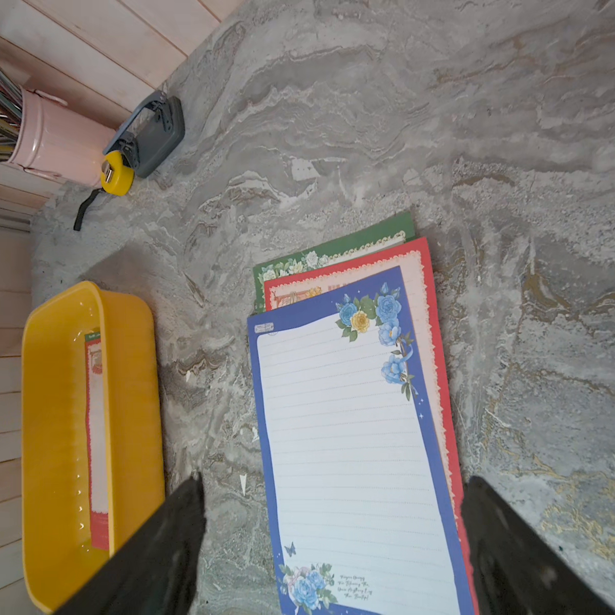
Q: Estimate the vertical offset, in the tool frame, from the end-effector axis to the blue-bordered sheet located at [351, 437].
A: 5.1 in down
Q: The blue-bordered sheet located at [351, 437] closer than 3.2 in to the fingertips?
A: no
